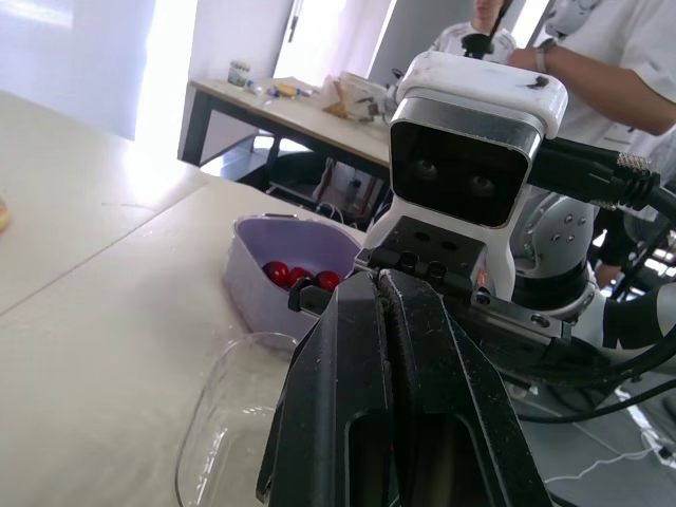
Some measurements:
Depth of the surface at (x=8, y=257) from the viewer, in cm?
I'd say 37 centimeters.

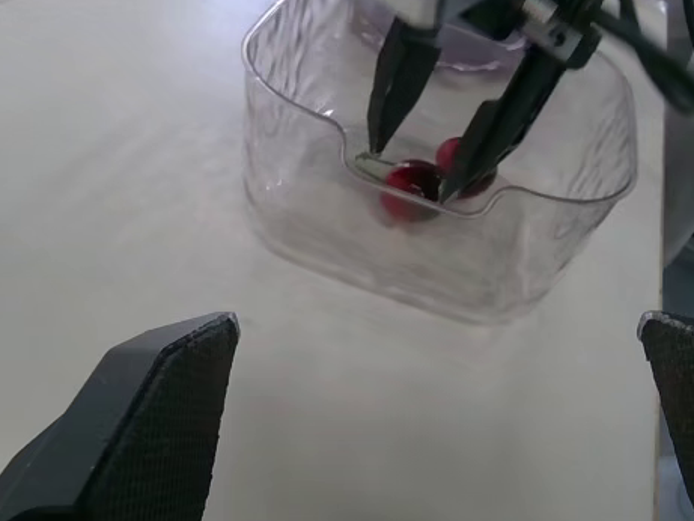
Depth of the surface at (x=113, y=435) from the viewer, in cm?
I'd say 6 centimeters.

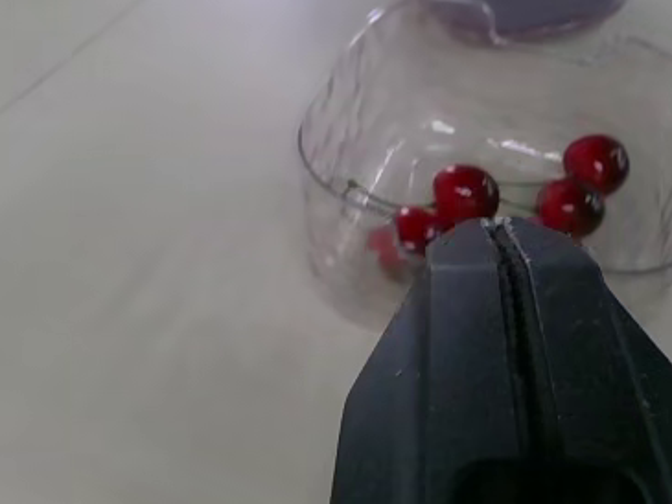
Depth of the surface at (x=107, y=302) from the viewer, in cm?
I'd say 30 centimeters.

